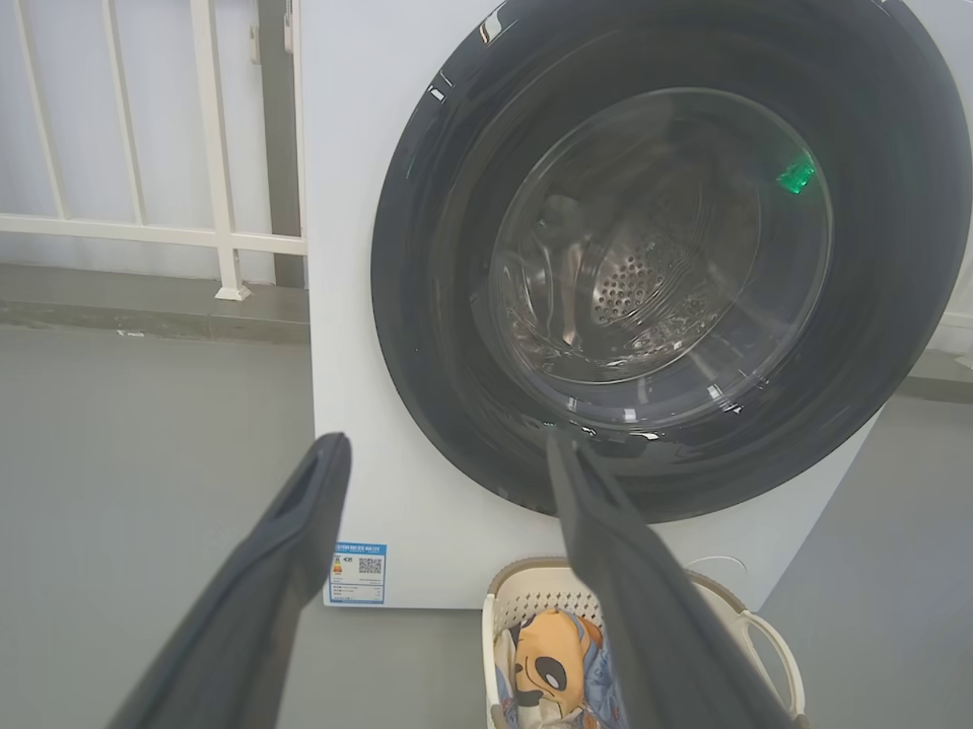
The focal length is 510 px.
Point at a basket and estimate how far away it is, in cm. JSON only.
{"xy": [525, 598], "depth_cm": 56.2}
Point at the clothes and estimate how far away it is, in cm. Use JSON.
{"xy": [549, 659], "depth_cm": 51.6}
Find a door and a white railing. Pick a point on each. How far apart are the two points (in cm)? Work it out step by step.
Door: pixel (890, 202), depth ≈ 37.8 cm
White railing: pixel (48, 224), depth ≈ 111.5 cm
Difference in the image plane ≈ 127.0 cm
Depth difference = 111.5 − 37.8 = 73.7 cm
Distance = √(difference in the image plane² + depth difference²) = √(127.0² + 73.7²) = 146.8 cm
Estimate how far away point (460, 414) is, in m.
0.46
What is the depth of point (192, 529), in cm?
71.2
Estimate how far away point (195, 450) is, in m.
0.86
